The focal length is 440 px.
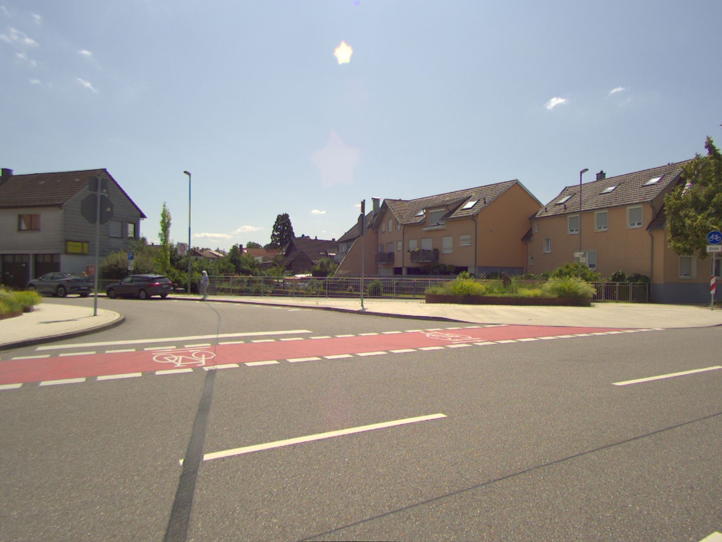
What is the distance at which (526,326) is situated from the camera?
1198cm

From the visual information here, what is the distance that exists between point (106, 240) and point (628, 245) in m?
41.0

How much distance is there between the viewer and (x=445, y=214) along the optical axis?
42350 mm

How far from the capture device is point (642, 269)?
31.1m

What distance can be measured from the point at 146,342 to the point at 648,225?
32.3 meters

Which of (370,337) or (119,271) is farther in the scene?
(119,271)

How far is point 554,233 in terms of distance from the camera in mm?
38113

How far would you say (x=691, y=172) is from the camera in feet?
84.1

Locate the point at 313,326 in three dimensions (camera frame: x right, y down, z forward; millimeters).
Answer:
(-1239, 1393, 11529)

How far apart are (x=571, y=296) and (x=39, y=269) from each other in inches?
1480

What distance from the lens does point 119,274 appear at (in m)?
33.9

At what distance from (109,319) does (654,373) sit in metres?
12.4

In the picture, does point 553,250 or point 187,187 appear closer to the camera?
point 187,187

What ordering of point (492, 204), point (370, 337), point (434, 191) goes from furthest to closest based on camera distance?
point (434, 191)
point (492, 204)
point (370, 337)

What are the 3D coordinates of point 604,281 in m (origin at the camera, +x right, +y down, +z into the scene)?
(15.95, 0.65, 29.30)

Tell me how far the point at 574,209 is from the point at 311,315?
29.5 metres

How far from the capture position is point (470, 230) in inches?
1600

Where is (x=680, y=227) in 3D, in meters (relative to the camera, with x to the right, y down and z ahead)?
(17.09, -2.24, 24.03)

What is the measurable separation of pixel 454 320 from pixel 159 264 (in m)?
28.0

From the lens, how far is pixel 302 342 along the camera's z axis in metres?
8.89

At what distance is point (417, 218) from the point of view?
1801 inches

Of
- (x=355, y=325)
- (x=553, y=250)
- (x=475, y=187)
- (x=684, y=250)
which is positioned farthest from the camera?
(x=475, y=187)

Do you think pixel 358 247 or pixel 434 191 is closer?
pixel 434 191
